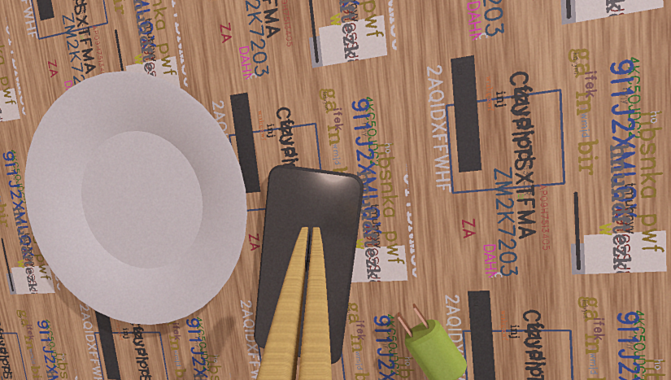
Input: Can you see whether pixel (528,68) or the plate located at (136,198) is farther from the camera?
Output: plate located at (136,198)
Input: Tell me how far into the scene the phone located at (281,228) sits, measured from the camera. (in cm) Leave out the unit.
Output: 22.3
Input: How far is the charger located at (433,351) from me, looking through this camera? (in cm) Leave out the unit.
Output: 20.0
Input: does pixel (372,150) sit further than 10 centimeters away from the lens
(yes/no)
Output: Yes
Input: Say the depth of pixel (130,85). (in cm) Leave out the unit.
Output: 22.5
Input: What depth does the camera see pixel (215,153) at? (in cm) Leave out the unit.
Output: 22.1
Input: i need the depth for pixel (432,258)
(in cm) Leave out the unit.
Output: 21.5
